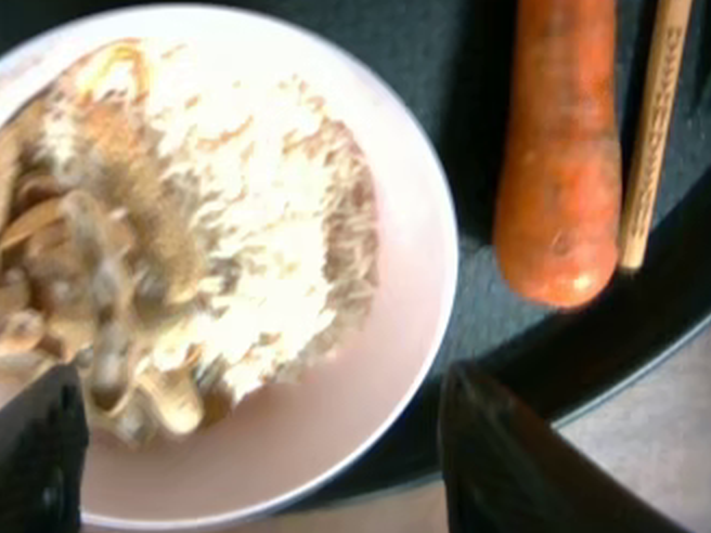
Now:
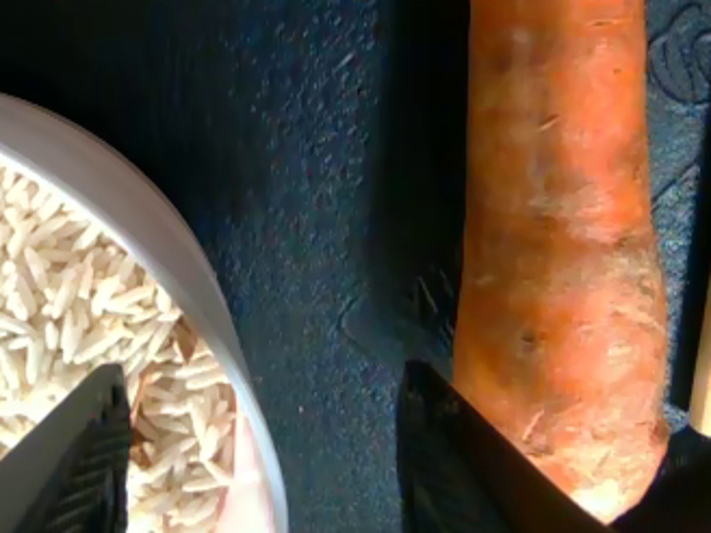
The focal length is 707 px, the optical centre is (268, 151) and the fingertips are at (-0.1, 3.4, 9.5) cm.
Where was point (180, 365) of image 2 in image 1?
[353, 215]
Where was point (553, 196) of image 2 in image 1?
[572, 105]
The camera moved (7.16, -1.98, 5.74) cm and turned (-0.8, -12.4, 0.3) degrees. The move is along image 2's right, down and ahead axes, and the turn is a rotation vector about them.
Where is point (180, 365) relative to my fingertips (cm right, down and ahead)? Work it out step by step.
Same point in image 1: (353, 215)
Lens distortion: small
Corrected for the turn = (353, 215) rotated by (0.8, 12.4, -0.3) degrees = (515, 207)
Shift in x = 515 − 180 = 335 px
Pixels from centre = 515 − 268 = 247 px
Depth = (focal length × move right − pixels from centre × move ahead) ÷ shift = (707 × 7.16 − 247 × 5.74) ÷ 335 = (5062.12 − 1417.78) ÷ 335 = 3644.34 ÷ 335 = 10.9 cm
Right of the camera = (x − centre x) × depth ÷ focal length = (180 − 268) × 10.9 ÷ 707 = -1.4 cm
Down from the camera = (y − centre y) × depth ÷ focal length = (365 − 151) × 10.9 ÷ 707 = 3.3 cm
Offset = (right, down, depth) − fingertips = (-1.4, 3.3, 10.9) − (-0.1, 3.4, 9.5) = (-1.3, -0.1, 1.4) cm
Would closing now pinch that exact spot? maybe
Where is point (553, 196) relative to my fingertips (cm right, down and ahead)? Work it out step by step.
Same point in image 1: (572, 105)
Lens distortion: small
Corrected for the turn = (572, 105) rotated by (0.8, 12.4, -0.3) degrees = (776, 86)
Shift in x = 776 − 553 = 223 px
Pixels from centre = 776 − 268 = 508 px
Depth = (focal length × move right − pixels from centre × move ahead) ÷ shift = (707 × 7.16 − 508 × 5.74) ÷ 223 = (5062.12 − 2915.92) ÷ 223 = 2146.2 ÷ 223 = 9.6 cm
Right of the camera = (x − centre x) × depth ÷ focal length = (553 − 268) × 9.6 ÷ 707 = 3.9 cm
Down from the camera = (y − centre y) × depth ÷ focal length = (196 − 151) × 9.6 ÷ 707 = 0.6 cm
Offset = (right, down, depth) − fingertips = (3.9, 0.6, 9.6) − (-0.1, 3.4, 9.5) = (4.0, -2.8, 0.1) cm
Would closing now pinch that exact spot? no
